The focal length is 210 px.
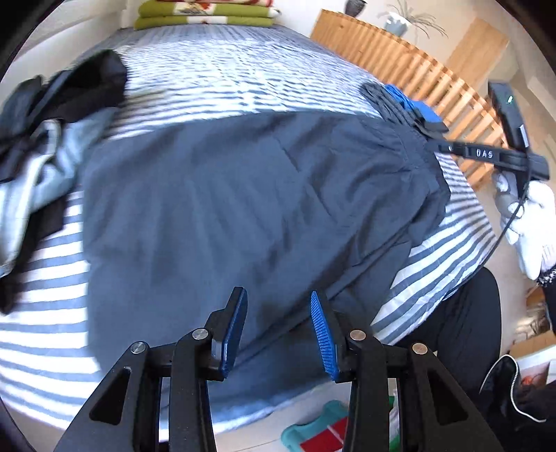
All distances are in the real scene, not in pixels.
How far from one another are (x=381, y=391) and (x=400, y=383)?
22 millimetres

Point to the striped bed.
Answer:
(222, 72)

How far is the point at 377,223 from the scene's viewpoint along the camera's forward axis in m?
0.22

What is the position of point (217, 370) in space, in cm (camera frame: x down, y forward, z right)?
(4.7, 6.0, -2.0)

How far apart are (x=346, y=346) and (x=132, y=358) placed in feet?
0.26

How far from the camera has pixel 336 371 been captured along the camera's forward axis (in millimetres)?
61

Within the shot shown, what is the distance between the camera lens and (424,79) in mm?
592

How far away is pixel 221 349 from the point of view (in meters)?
0.07

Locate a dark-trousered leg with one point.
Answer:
(462, 331)

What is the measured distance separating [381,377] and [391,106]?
62.5 cm

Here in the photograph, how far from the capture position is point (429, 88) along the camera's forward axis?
0.59m

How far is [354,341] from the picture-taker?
69mm

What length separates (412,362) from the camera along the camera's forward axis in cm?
5.3

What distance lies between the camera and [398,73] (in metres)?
0.69

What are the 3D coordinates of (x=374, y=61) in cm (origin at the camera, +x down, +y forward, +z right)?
(-91.0, 78.3, 52.5)

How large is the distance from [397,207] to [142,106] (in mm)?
413
